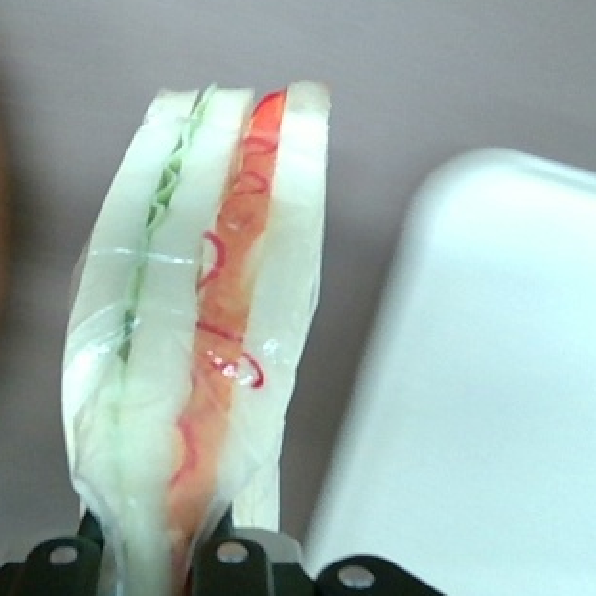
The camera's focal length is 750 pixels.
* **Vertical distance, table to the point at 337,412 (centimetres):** 0.0
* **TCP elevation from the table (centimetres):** 14.8
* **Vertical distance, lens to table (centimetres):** 29.8
